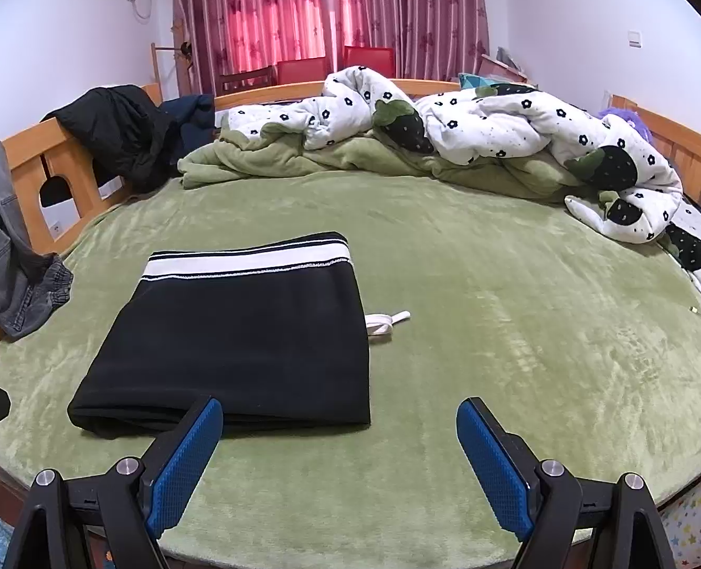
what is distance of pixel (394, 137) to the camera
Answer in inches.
31.5 inches
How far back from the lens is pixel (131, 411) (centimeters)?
25.2 centimeters
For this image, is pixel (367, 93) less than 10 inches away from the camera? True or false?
False
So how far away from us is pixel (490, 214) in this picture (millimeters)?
652 millimeters
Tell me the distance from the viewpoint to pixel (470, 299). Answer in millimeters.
426 millimeters
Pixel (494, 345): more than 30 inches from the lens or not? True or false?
False
